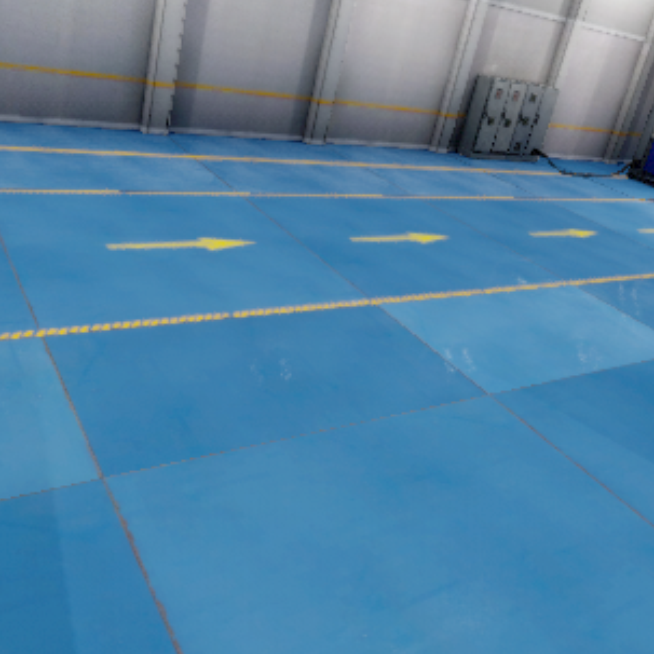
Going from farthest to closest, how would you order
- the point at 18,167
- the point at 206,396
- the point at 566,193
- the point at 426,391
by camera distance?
the point at 566,193
the point at 18,167
the point at 426,391
the point at 206,396

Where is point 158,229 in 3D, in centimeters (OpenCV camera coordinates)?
(-232, -138, 935)

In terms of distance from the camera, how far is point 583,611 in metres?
5.09

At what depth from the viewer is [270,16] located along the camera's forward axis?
14.0 metres

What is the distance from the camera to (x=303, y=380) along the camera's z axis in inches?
269

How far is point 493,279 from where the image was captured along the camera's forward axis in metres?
10.5

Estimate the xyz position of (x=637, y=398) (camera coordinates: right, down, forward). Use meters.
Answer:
(3.50, 0.74, 8.06)

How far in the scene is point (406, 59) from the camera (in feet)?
54.0

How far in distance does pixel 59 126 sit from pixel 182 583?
35.4 ft

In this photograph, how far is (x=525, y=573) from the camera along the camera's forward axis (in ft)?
17.3

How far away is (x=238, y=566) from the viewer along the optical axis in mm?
4742

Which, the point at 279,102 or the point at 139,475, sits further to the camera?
the point at 279,102

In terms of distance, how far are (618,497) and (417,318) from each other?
3.14 meters

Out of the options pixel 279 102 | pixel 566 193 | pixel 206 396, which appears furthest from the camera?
pixel 566 193

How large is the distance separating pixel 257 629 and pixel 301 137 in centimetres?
1320

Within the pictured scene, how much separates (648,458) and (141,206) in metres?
7.24

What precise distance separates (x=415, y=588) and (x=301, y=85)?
41.7 ft

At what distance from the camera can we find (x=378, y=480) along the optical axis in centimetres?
580

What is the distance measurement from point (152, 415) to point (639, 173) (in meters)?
19.4

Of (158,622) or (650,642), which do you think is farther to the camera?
(650,642)

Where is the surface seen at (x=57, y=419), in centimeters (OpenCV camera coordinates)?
(-212, 69, 556)

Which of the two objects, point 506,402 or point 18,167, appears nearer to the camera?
point 506,402

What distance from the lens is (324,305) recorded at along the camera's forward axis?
841 centimetres
